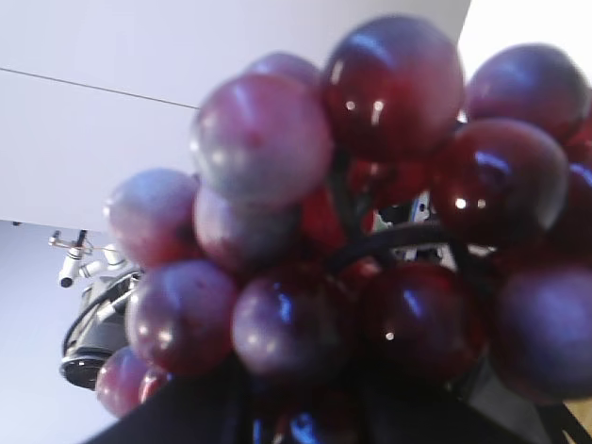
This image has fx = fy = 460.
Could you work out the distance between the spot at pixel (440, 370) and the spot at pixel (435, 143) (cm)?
3.9 cm
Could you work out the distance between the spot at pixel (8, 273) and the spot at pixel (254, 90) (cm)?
273.1 cm
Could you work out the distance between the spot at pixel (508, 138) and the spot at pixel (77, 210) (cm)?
126.7 cm
